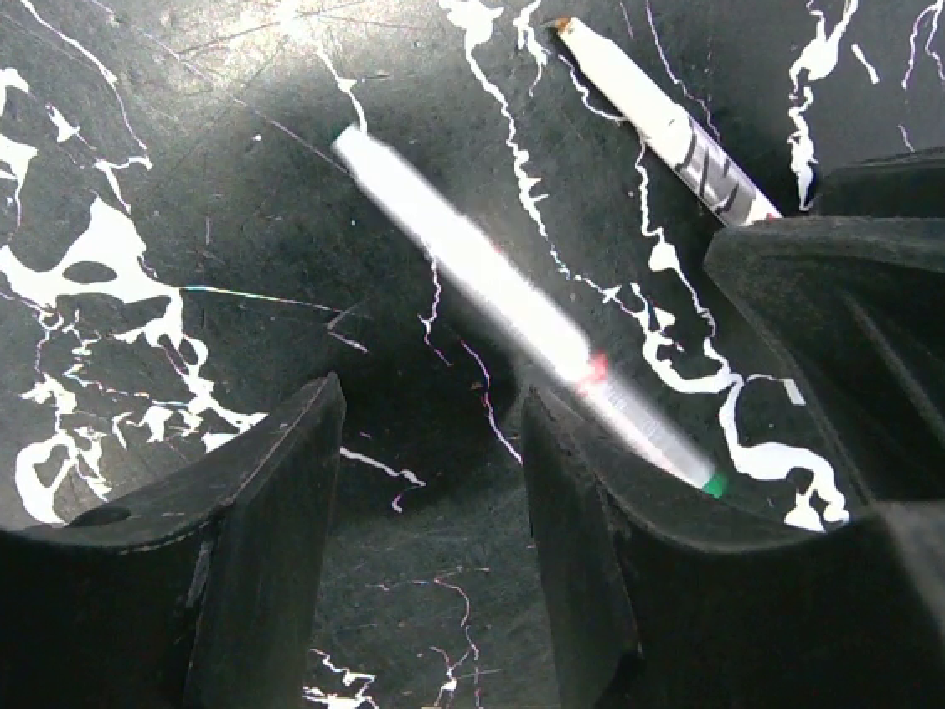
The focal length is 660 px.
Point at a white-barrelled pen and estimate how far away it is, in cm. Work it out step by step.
Pixel: (660, 121)
Endpoints: (645, 142), (681, 107)
Apparent size = sqrt((681 - 645)^2 + (142 - 107)^2) = 50 px
Actual size: about 1.1 cm
Distance = focal length * actual size / apparent size = 660 * 1.1 / 50 = 14.5 cm
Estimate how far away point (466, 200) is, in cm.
14.3
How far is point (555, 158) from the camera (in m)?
0.144
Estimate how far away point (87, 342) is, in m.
0.137
